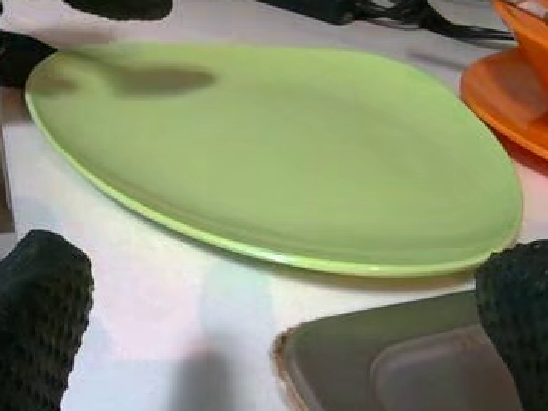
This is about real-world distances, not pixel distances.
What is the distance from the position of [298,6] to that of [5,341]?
0.49m

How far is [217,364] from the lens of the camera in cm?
18.3

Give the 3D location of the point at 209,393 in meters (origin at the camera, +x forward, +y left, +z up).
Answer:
(0.174, 0.019, -0.054)

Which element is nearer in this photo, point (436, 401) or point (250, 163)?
point (436, 401)

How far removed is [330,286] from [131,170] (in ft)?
0.32

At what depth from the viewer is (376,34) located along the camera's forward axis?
0.50 meters

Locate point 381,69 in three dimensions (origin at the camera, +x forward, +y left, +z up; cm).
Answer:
(37.3, -6.4, 8.2)

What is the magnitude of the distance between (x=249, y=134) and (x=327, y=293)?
0.11 meters

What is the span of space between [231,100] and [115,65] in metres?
0.06

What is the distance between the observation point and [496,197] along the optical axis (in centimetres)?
27.2

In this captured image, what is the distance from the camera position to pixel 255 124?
31.0 cm

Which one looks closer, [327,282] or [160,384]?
[160,384]

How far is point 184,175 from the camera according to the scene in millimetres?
256

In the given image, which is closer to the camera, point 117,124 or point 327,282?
point 327,282

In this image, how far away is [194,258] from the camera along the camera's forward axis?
0.22 meters

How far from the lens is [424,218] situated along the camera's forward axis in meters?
0.25

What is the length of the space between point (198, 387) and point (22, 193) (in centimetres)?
11.8

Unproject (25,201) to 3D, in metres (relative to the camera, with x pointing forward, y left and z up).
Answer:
(0.237, 0.098, 0.002)

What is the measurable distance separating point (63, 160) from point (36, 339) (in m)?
0.20

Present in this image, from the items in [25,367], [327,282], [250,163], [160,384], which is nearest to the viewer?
[25,367]

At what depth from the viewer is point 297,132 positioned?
311 mm

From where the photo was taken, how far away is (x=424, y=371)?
18.7cm

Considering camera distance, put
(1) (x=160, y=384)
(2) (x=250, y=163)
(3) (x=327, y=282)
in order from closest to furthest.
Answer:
(1) (x=160, y=384)
(3) (x=327, y=282)
(2) (x=250, y=163)
